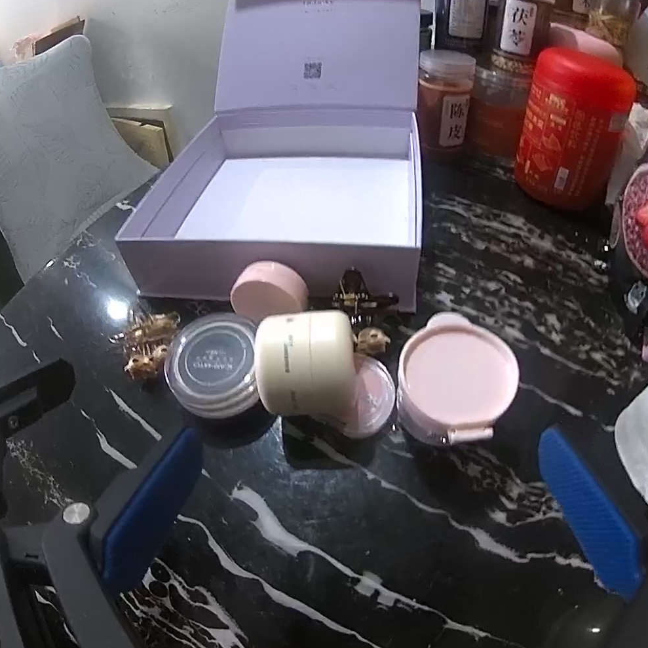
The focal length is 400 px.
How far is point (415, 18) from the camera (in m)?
0.35
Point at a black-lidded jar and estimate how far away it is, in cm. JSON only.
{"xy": [213, 363], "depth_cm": 21.9}
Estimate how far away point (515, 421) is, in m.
0.23
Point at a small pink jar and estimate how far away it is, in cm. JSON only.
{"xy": [269, 286], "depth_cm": 23.6}
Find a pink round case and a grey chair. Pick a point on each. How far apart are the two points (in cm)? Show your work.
Pink round case: pixel (456, 377), depth: about 18.7 cm
Grey chair: pixel (40, 151), depth: about 62.6 cm
Offset across the image: about 87.4 cm
Depth offset = 62.6 - 18.7 = 43.9 cm
Total distance = sqrt(offset across the image^2 + depth offset^2) = sqrt(87.4^2 + 43.9^2) = 97.8 cm
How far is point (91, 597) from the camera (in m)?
0.04
